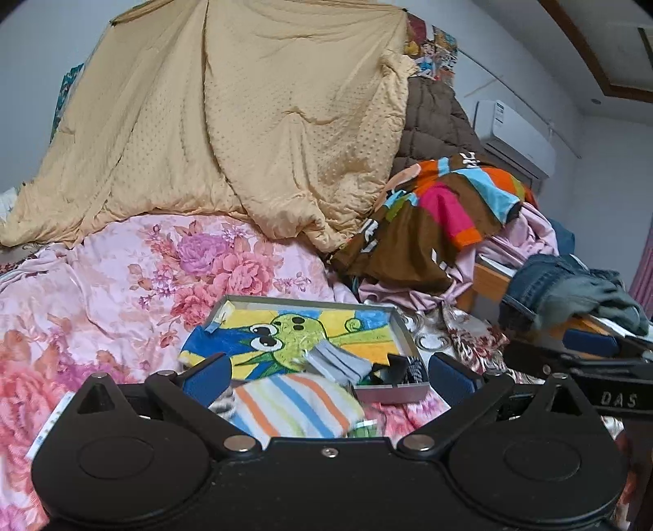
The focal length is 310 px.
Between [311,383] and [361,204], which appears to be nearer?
[311,383]

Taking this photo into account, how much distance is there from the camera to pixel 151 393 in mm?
79

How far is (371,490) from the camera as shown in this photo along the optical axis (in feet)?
0.152

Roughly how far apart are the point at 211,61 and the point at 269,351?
95.6cm

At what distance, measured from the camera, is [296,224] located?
0.731 meters

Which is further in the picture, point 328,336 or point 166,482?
point 328,336

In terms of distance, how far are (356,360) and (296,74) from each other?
3.306 ft

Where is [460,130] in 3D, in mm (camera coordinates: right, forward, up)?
(457, 904, 529)

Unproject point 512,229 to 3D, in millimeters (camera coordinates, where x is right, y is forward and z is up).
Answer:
(449, 649, 130)

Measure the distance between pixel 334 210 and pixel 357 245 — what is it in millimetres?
143

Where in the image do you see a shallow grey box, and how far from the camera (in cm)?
(392, 393), 39.3 cm

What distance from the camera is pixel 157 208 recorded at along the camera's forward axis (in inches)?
26.06

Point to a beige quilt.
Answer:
(245, 123)

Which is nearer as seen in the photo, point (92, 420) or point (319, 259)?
point (92, 420)

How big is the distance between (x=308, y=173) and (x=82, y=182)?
707mm

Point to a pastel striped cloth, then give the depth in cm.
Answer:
(294, 404), 29.8 cm

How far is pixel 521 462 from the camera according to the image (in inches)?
1.80

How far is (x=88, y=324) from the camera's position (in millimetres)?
400

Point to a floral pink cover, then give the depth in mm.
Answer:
[102,286], 477 mm

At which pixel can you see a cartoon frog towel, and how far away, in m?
[302,331], 0.564 m

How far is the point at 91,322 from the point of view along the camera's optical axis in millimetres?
411

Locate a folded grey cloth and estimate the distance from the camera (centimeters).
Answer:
(339, 362), 43.9 centimeters

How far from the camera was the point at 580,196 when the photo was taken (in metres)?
1.975
